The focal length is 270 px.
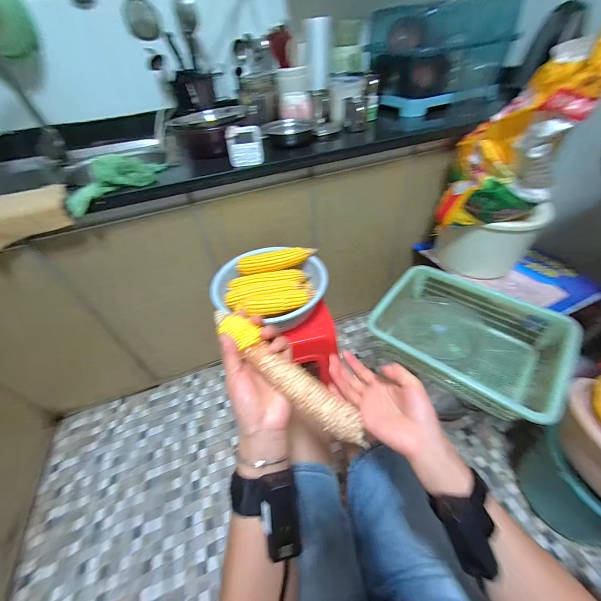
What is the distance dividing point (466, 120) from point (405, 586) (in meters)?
1.25

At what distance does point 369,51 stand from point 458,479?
126.5cm

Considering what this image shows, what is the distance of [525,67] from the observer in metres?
0.92

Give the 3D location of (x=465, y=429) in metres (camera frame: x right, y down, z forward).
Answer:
(0.572, 0.448, 0.942)

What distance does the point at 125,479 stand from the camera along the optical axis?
0.92 metres

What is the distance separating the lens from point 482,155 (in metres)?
0.76

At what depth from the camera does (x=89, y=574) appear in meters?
0.76

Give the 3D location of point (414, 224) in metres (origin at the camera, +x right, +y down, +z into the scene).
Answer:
(0.458, -0.306, 1.087)

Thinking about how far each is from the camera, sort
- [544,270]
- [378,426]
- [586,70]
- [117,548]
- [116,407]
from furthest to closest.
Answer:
[116,407], [544,270], [117,548], [586,70], [378,426]

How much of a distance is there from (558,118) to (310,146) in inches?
22.76

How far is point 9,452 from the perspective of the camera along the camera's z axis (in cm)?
88.2

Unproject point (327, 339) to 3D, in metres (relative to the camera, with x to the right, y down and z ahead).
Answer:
(0.071, 0.104, 0.718)

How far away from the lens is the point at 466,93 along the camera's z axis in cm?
91.3

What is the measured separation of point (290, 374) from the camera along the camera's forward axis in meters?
0.29

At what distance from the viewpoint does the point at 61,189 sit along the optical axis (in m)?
0.65

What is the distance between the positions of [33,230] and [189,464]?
2.692 ft

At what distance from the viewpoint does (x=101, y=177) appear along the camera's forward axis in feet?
2.02

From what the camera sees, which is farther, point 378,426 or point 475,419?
point 475,419

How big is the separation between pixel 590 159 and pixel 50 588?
2241mm

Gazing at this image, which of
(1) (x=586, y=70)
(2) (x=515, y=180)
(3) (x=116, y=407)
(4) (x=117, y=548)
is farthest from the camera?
(3) (x=116, y=407)

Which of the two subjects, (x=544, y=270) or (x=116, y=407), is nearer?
(x=544, y=270)

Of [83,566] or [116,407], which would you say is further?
[116,407]

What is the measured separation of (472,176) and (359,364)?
737 millimetres
